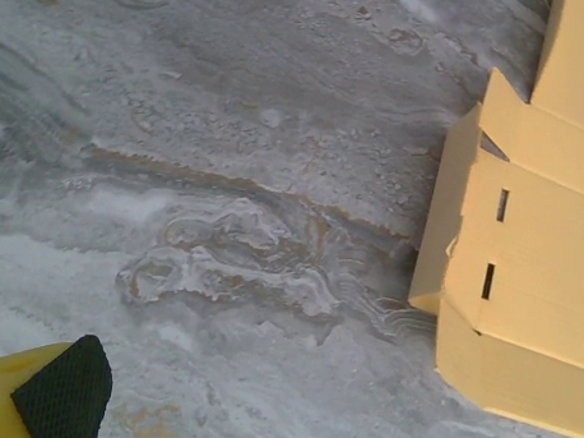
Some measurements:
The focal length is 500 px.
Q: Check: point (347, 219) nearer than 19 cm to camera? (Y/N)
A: N
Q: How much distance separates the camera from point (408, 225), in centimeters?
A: The depth is 26.7 cm.
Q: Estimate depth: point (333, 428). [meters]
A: Estimated at 0.248 m.
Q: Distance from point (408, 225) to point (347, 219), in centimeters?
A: It's about 3.5 cm.
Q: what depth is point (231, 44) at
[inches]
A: Roughly 10.2 in.
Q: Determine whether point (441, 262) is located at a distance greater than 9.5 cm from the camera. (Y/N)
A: Y
